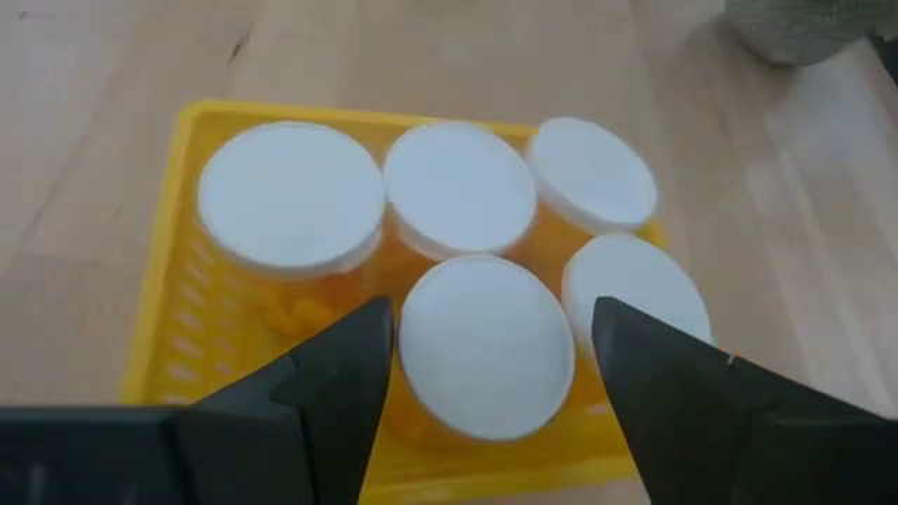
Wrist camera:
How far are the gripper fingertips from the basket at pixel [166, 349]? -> 7.9 cm
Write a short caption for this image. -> Gripper above white-lidded containers in a yellow basket
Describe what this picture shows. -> A dark two-fingered gripper is positioned over a yellow perforated basket holding five orange containers with round white lids, with part of a grey plant pot at the upper right.
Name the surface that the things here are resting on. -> A light wooden tabletop
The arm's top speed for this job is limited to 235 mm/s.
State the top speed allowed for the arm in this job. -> 235 mm/s
